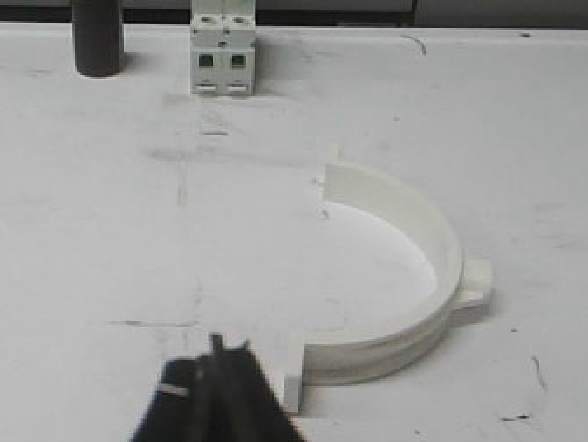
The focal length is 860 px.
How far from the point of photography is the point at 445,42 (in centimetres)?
55.1

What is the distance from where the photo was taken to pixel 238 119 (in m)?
0.464

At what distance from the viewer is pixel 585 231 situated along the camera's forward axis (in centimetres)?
40.5

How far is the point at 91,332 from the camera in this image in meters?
0.329

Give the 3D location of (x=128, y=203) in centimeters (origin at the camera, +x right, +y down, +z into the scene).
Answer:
(-7.8, -0.8, 39.8)

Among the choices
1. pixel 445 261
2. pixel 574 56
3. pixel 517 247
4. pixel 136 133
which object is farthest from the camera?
pixel 574 56

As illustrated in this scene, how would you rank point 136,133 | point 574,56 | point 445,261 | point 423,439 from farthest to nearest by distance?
1. point 574,56
2. point 136,133
3. point 445,261
4. point 423,439

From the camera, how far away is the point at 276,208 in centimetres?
40.3

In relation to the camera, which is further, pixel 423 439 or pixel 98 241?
pixel 98 241

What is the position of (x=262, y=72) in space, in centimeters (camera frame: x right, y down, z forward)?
(-1.8, -8.8, 50.7)

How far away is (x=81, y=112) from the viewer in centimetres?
45.9

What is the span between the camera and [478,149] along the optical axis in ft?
1.495

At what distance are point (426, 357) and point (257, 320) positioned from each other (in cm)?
6.5

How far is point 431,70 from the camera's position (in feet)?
1.708

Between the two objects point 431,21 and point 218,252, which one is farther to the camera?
point 431,21

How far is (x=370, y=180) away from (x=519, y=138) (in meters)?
0.111

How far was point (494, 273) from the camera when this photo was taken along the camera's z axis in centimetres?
37.7

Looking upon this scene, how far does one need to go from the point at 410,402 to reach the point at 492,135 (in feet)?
0.649

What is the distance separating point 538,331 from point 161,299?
0.148 meters

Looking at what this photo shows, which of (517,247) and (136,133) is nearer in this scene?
(517,247)

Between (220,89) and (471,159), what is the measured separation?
14.1 centimetres

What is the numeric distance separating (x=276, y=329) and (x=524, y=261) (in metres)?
0.117

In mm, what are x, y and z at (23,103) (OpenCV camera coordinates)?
(-150, -65, 463)
